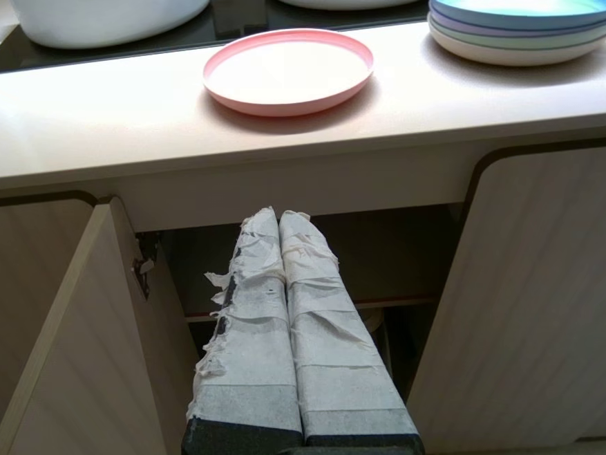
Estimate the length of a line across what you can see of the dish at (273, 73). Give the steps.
Actual size ≈ 19.9 cm
Opposite edges: (202, 79), (373, 66)
Size in pixels = √((373 - 202)² + (79 - 66)²) = 171 px
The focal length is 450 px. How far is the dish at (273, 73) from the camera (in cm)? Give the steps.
Depth = focal length × actual size / size in pixels = 450 × 19.9 / 171 = 52.4 cm
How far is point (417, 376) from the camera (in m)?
0.777
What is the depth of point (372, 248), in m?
0.886
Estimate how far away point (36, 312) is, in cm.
61.0
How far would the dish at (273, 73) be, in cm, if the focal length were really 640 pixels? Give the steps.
Depth = focal length × actual size / size in pixels = 640 × 19.9 / 171 = 74.5 cm
